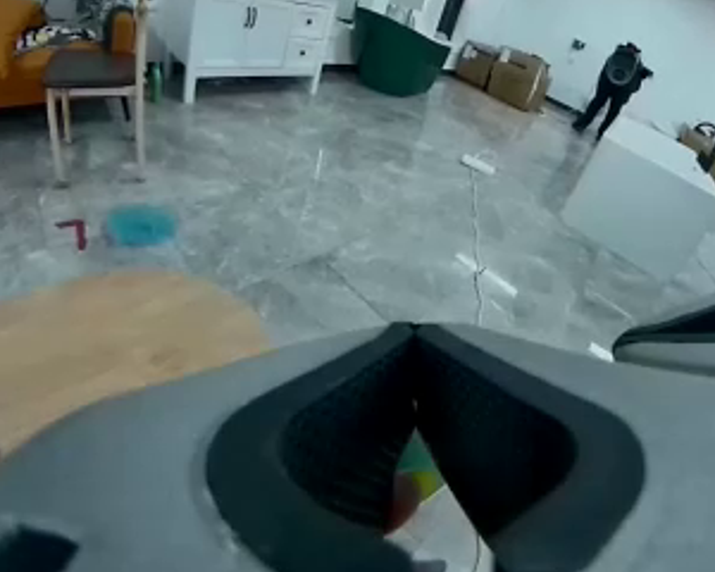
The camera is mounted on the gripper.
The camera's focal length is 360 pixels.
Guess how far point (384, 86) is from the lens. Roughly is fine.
~268 centimetres
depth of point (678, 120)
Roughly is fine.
~336 centimetres
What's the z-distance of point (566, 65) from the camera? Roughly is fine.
~400 centimetres
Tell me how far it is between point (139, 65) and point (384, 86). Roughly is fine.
~220 centimetres
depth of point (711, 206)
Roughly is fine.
~128 centimetres
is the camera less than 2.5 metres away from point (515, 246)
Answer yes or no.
Yes
